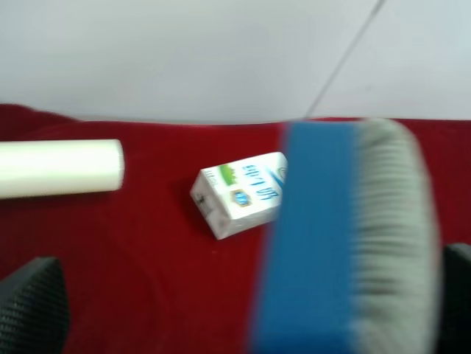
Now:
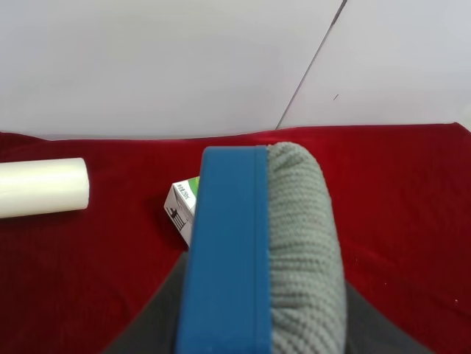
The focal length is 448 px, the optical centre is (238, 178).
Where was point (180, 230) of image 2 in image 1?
[206, 216]
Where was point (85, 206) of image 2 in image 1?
[116, 188]
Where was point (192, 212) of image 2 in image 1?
[222, 198]
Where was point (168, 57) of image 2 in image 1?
[202, 41]
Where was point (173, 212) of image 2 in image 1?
[199, 198]
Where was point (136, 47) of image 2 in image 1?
[171, 30]
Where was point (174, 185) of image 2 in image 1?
[202, 171]
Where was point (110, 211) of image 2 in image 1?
[139, 194]
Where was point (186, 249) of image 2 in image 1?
[212, 236]
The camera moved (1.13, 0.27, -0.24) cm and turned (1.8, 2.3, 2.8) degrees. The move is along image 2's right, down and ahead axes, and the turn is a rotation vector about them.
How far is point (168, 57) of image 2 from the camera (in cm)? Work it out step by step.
Match in image 1: (202, 41)
Lens distortion: small
Corrected for the turn = (202, 41) rotated by (-1.8, -2.3, -2.8) degrees = (178, 58)
Parallax in x = 178 − 168 = 10 px
Pixels from centre = 178 − 238 = -60 px
Depth = (focal length × move right − pixels from centre × move ahead) / parallax = (448 × 1.13 − (-60) × (-0.24)) / 10 = (506.24 − 14.4) / 10 = 491.84 / 10 = 49.2 cm
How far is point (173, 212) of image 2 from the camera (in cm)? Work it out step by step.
Match in image 1: (199, 198)
Lens distortion: small
Corrected for the turn = (199, 198) rotated by (-1.8, -2.3, -2.8) degrees = (182, 215)
Parallax in x = 182 − 173 = 9 px, too small to triangulate
Depth by eye ≈ 46.8 cm
